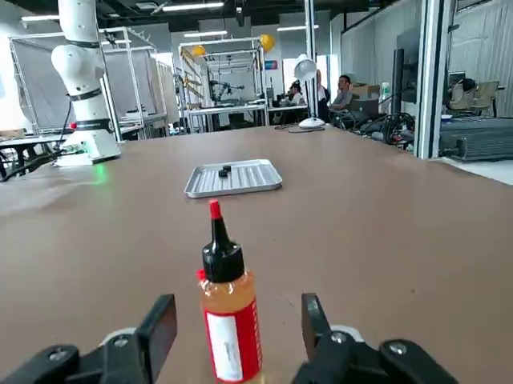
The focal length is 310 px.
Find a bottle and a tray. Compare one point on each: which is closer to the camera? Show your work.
Bottle: pixel (227, 286), depth ≈ 16.5 cm
Tray: pixel (252, 175), depth ≈ 72.9 cm
Comparison: 16.5 < 72.9
Answer: bottle
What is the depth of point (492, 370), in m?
0.198
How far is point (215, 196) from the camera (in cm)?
60.6
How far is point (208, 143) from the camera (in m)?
1.347
